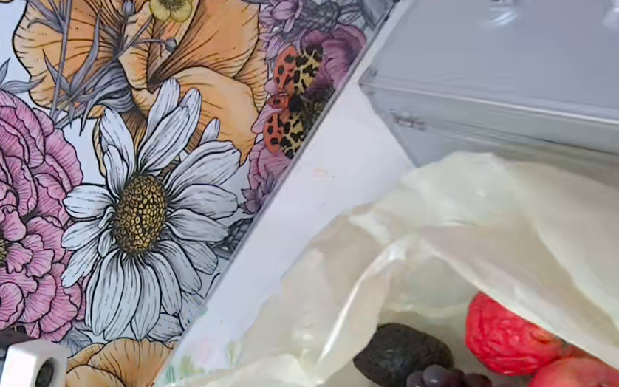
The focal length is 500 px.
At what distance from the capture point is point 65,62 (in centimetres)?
54.6

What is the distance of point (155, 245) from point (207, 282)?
0.12 m

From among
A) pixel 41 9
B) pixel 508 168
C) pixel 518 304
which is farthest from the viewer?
pixel 41 9

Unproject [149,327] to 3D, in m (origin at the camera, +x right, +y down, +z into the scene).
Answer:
(-0.240, 0.188, 0.696)

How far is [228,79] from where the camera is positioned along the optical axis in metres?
0.70

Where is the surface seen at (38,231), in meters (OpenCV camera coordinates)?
(-0.335, 0.041, 0.559)

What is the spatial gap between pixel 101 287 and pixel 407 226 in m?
0.43

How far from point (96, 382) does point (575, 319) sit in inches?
24.20

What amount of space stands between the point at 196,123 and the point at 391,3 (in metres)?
0.34

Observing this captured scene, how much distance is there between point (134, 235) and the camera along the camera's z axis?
2.127 feet

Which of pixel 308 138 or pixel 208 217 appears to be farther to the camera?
pixel 308 138

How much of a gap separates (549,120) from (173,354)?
1.707 feet

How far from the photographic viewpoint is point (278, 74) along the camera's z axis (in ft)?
2.46

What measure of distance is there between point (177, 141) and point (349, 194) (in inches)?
9.17

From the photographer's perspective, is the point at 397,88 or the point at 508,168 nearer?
the point at 508,168

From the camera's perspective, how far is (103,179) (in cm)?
60.3

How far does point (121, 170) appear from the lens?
24.30 inches

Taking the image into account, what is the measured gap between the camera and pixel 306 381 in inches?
11.89

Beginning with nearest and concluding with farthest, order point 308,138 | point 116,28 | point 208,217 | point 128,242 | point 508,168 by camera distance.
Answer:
point 508,168, point 116,28, point 128,242, point 208,217, point 308,138

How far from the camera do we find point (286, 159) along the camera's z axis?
79.9 centimetres

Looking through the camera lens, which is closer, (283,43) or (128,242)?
(128,242)

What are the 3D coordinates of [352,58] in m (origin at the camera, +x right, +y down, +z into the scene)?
(0.053, -0.185, 0.838)

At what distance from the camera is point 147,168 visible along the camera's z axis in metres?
0.64
